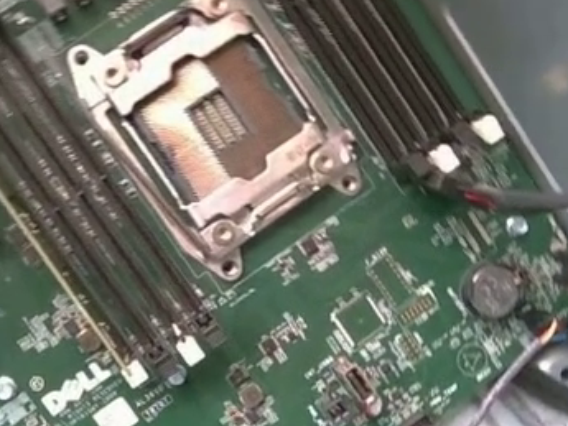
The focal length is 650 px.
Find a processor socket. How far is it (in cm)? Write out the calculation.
Position in the image: (208, 109)
Opposite edges: (150, 27), (281, 214)
Size in pixels = √((281 − 150)² + (214 − 27)²) = 228 px
Actual size ≈ 8.4 cm
Distance from the camera = focal length × actual size ÷ size in pixels = 650 × 8.4 ÷ 228 = 23.9 cm
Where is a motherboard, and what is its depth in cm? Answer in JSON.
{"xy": [73, 213], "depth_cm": 23.7}
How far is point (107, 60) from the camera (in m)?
0.234
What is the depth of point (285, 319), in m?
0.247
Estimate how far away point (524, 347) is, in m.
0.257
